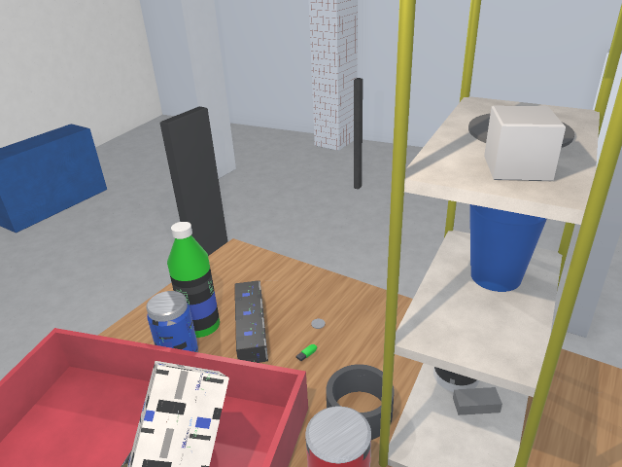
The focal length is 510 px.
What's the range from the camera to the jar located at (171, 321)? In millimeters, please.
Answer:
Roughly 766 mm.
How far is the jar located at (171, 321) to the point at (565, 229)? In millimeters, please.
Answer:
About 569 mm, straight-line.
Roughly how far is the block located at (477, 401) from the point at (581, 142) in the actual scene? In millimeters, please.
Answer:
roughly 379 mm
Tell me the distance between the camera and the box located at (250, 322). In millimeters, please.
Answer:
About 842 mm from the camera.
Distance, the box located at (250, 322) to the bottle located at (193, 278)? In millimeters, please.
Answer:
Approximately 118 mm.
Check whether the distance from the camera to the bottle located at (193, 278) exceeds 1000 mm. Yes or no?
Answer:
No
How far away from the viewer does the block located at (477, 401) sit? In millimeters, please.
Answer:
688 mm from the camera.
Find the distance between the point at (96, 300) and the point at (418, 239). In millimeters, please.
Answer:
Looks like 1526 mm.
